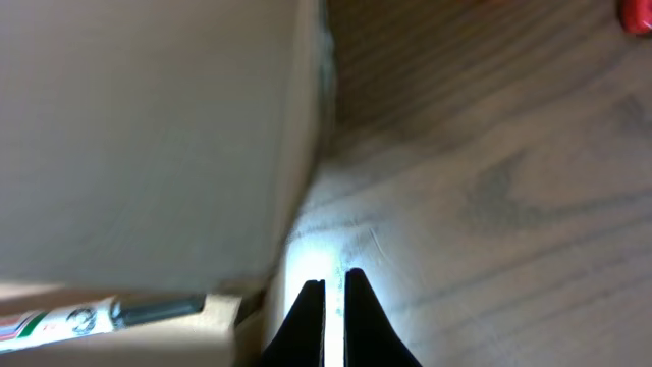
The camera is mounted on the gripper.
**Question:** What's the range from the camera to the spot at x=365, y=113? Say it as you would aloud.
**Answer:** Fifteen centimetres.

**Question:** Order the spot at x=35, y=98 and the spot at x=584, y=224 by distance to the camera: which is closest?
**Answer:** The spot at x=35, y=98.

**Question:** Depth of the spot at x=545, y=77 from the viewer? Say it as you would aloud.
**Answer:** Fifteen centimetres.

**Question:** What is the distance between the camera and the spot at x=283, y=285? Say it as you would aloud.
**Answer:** Sixteen centimetres.

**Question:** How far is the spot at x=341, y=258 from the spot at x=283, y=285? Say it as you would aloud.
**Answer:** Three centimetres.

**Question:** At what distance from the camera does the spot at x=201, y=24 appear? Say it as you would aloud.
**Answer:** Fourteen centimetres.

